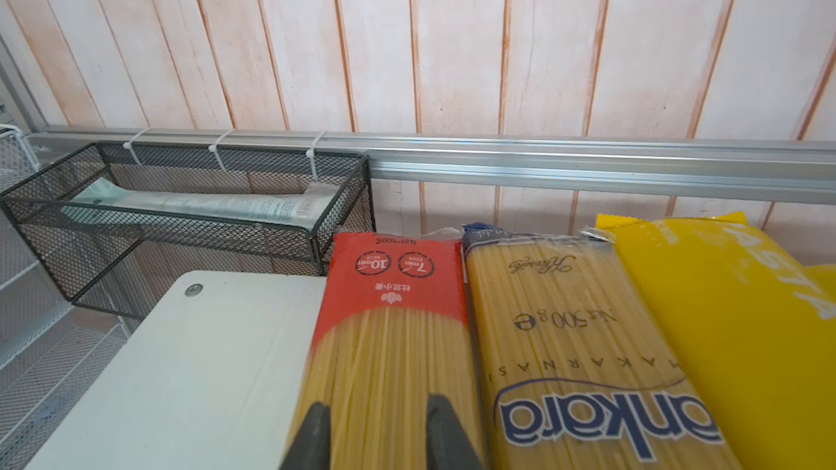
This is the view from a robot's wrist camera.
[request] If the image were cropped to keep only x < width / 2, would the part of the beige-and-navy bag located at 569,370 be cut out?
[reply] yes
[request] Compared with panning left, does panning the camera right carry more or less chance of the beige-and-navy bag located at 569,370 blocking the middle of the view?
[reply] more
